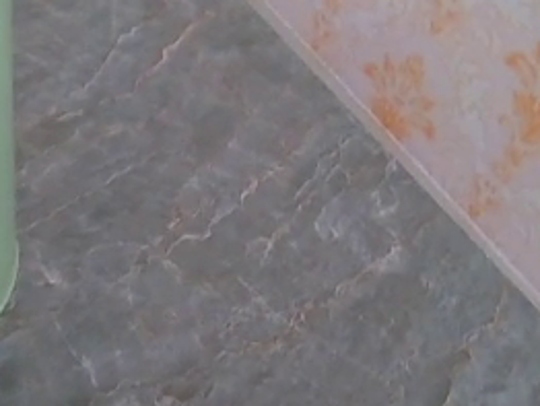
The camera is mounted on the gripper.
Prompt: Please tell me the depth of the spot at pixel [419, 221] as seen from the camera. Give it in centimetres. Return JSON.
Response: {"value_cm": 35.6}

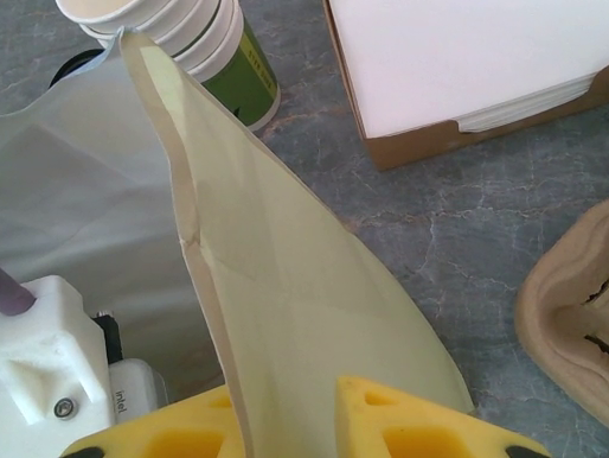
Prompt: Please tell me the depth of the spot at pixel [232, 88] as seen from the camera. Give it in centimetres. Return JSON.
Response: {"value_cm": 33.3}

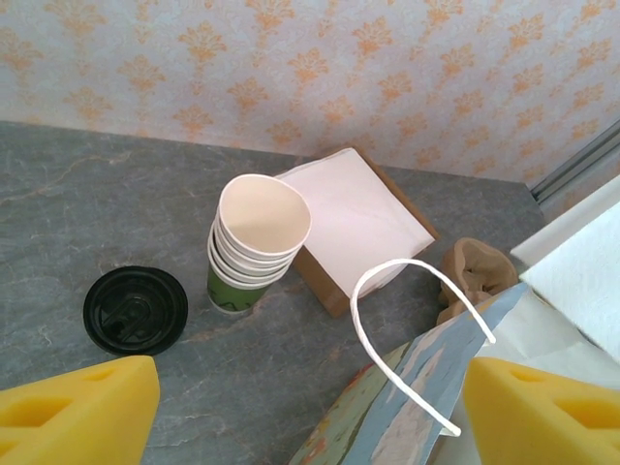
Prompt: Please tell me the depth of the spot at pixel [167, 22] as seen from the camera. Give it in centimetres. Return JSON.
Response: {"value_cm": 45.2}

